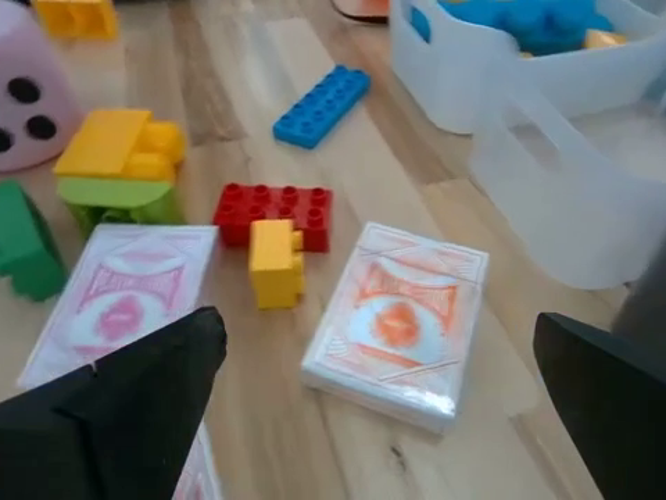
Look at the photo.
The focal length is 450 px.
> Held up as a printed transparency and seen from its printed side, which side of the green block @ (18, 238) would the blue block @ (319, 106) be on, left or right?
right
> Suppose a depth sensor read the blue block @ (319, 106) as exactly as far away as the green block @ (18, 238), and the reading for the green block @ (18, 238) was accurate. Was the reading for the blue block @ (319, 106) too high or too low?
too low
> Would the blue block @ (319, 106) need a longer hook than the green block @ (18, 238) to pull it in to the camera?
yes
> Is a rightward move in the image the correct choice for getting from the green block @ (18, 238) to the blue block @ (319, 106)?
yes
